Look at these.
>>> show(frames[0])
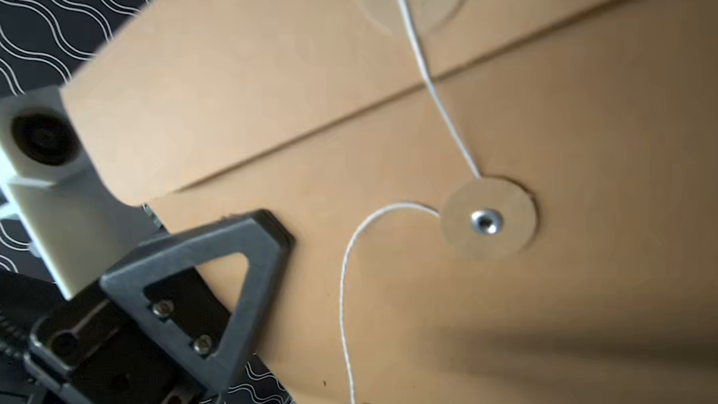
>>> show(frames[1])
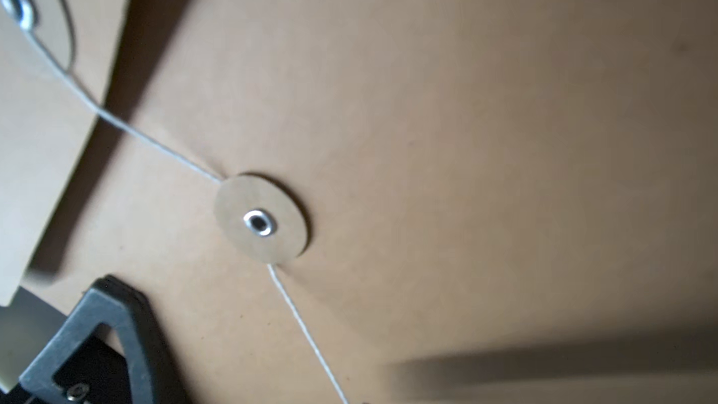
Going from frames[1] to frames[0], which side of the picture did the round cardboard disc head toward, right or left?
Right
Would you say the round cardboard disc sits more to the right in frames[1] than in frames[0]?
No
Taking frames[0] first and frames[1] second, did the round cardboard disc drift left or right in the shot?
Left
